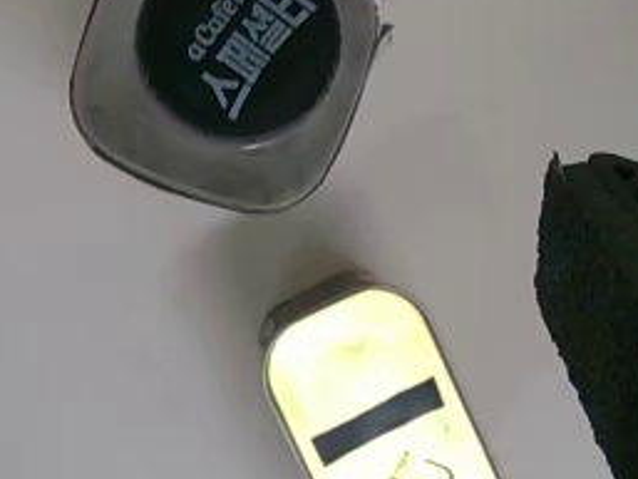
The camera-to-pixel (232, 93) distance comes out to 18.0 cm.
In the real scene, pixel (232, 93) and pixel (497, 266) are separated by 20.3 cm, point to point.
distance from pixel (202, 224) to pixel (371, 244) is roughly 6.1 cm
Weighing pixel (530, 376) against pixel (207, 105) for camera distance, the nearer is pixel (207, 105).
